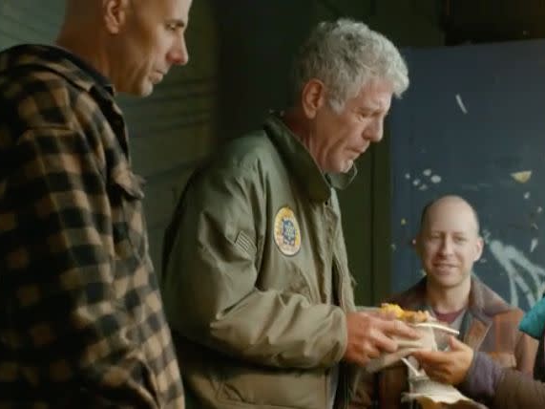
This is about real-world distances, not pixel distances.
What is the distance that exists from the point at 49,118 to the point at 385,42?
1164mm

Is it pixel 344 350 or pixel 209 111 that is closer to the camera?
pixel 344 350

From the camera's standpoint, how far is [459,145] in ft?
12.0

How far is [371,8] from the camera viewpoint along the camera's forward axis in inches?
178

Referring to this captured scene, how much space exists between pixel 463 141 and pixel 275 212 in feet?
6.68

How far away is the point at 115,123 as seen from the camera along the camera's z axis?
1.12 meters

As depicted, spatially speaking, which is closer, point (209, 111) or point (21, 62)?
point (21, 62)

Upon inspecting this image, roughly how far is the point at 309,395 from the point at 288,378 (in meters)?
0.06

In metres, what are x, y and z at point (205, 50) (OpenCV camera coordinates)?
(-0.25, -0.57, 3.35)

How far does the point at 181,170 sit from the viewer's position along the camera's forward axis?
312 centimetres

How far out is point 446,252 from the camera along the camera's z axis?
2.88 m

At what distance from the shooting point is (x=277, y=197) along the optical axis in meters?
1.82

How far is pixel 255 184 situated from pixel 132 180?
0.70 meters

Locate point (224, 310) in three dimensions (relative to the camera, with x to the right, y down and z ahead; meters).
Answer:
(-0.09, 0.19, 1.63)

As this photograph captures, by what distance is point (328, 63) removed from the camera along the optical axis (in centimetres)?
201

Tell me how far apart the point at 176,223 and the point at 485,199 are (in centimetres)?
210

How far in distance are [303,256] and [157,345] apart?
30.8 inches

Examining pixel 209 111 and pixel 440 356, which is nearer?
pixel 440 356

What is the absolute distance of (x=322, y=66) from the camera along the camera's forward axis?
201 centimetres

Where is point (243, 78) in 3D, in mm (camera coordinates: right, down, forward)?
(-116, -507, 3667)

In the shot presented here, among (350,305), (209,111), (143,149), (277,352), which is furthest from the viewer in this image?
(209,111)

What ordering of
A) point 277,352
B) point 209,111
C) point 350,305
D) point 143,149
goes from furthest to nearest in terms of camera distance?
point 209,111 > point 143,149 > point 350,305 > point 277,352

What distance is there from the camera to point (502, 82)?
3668 millimetres
